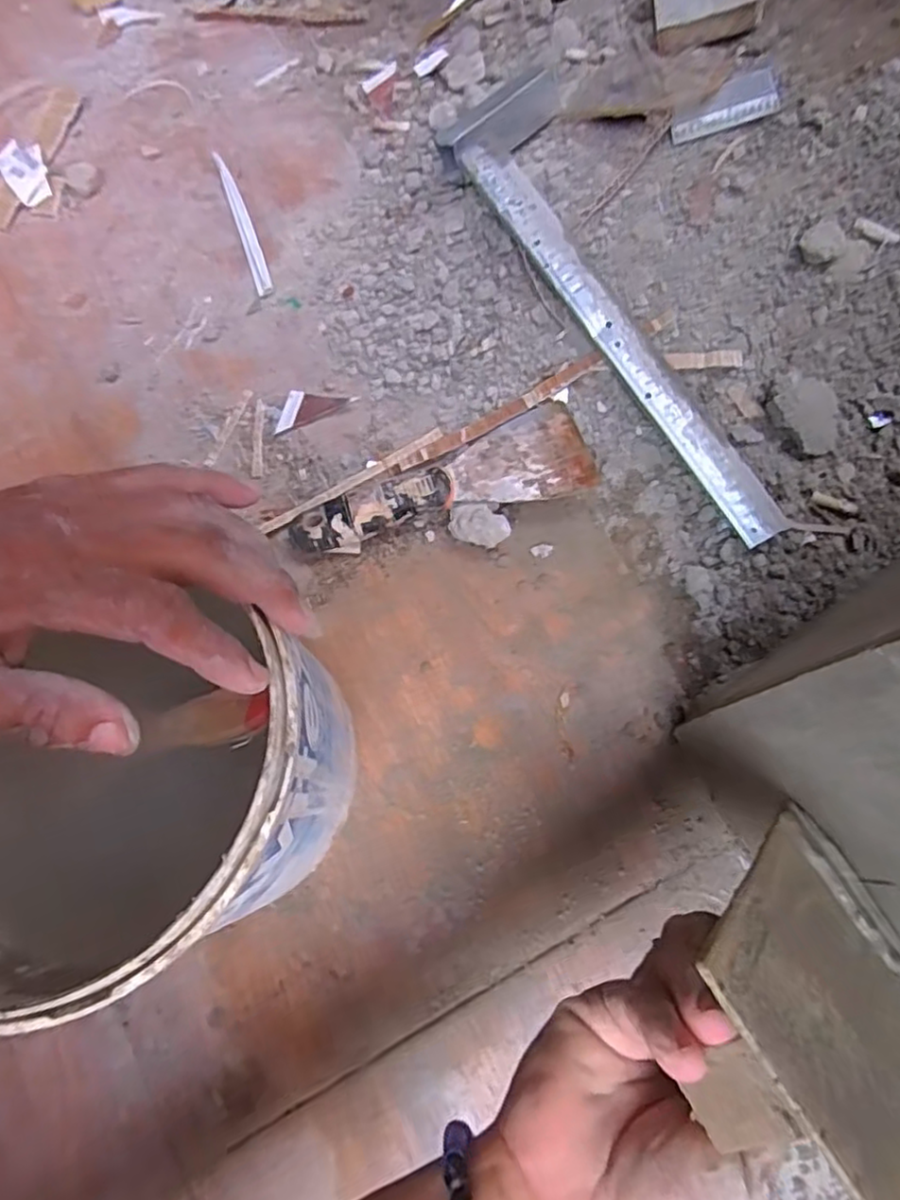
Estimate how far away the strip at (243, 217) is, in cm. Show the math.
Edge pixels: (216, 152), (264, 298)
Physical size ≈ 12.3 cm
Size in the image = √((264 − 216)² + (298 − 152)²) = 154 px
Focal length ≈ 660 px
Distance from the camera = focal length × physical size / size in the image = 660 × 12.3 / 154 = 52.7 cm
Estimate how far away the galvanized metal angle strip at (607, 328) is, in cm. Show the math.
Edge pixels: (502, 87), (749, 548)
Physical size ≈ 35.6 cm
Size in the image = √((749 − 502)² + (548 − 87)²) = 523 px
Distance from the camera = focal length × physical size / size in the image = 660 × 35.6 / 523 = 44.9 cm
